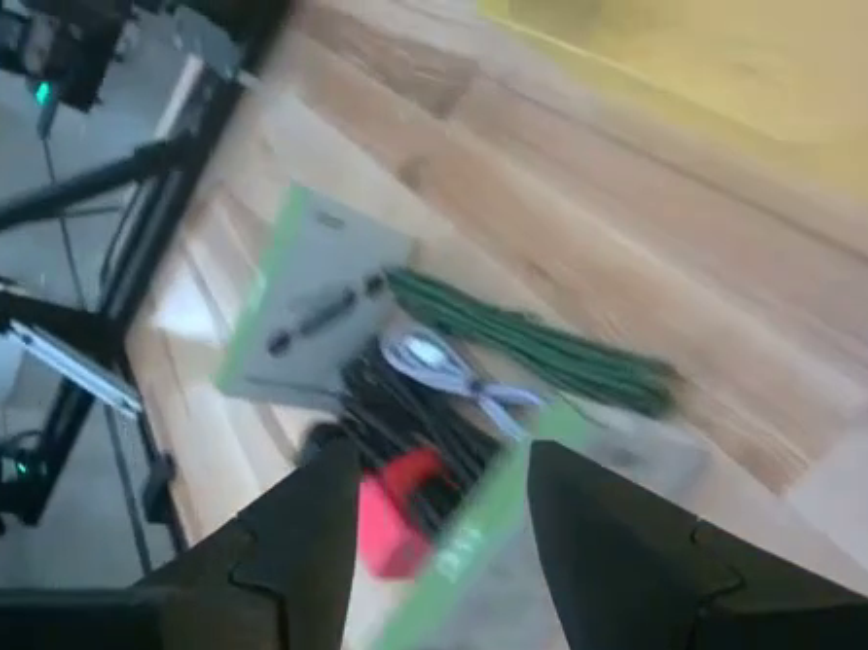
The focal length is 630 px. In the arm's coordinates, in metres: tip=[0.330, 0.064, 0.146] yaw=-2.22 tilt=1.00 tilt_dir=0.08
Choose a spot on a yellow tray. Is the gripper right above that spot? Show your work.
Yellow tray: pixel (839, 86)
Where the gripper would land: (757, 511)
Offset right in the image ≈ 0.052 m
Offset up in the image ≈ 0.145 m
Image right, in the arm's axes = (cos(yaw), sin(yaw)) = (cos(-2.22), sin(-2.22)) = (-0.605, -0.797)
Image up, in the arm's axes = (-sin(yaw), cos(yaw)) = (0.797, -0.605)
Move = offset right * image right + offset up * image up = 0.052 * (-0.605, -0.797) + 0.145 * (0.797, -0.605) = (0.084, -0.129) m
Goal = tip + move = (0.330, 0.064) + (0.084, -0.129) = (0.414, -0.065) m
Distance to move = sqrt(0.084^2 + (-0.129)^2) = 0.154 m
Lined up (within 0.02 m)? 0.154 >= 0.02, so no
